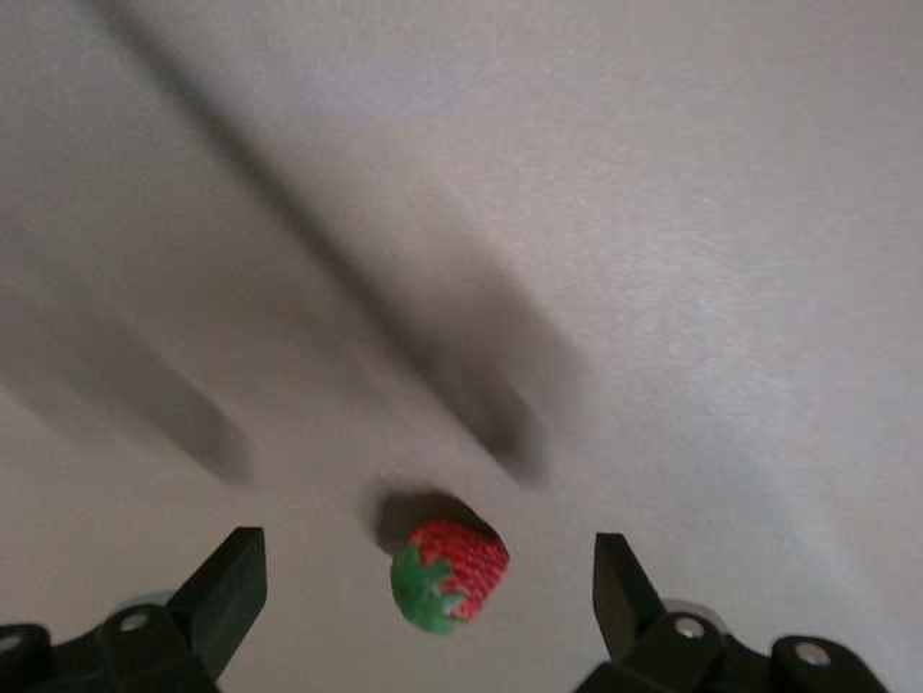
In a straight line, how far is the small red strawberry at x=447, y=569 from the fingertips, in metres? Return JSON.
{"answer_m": 0.005}
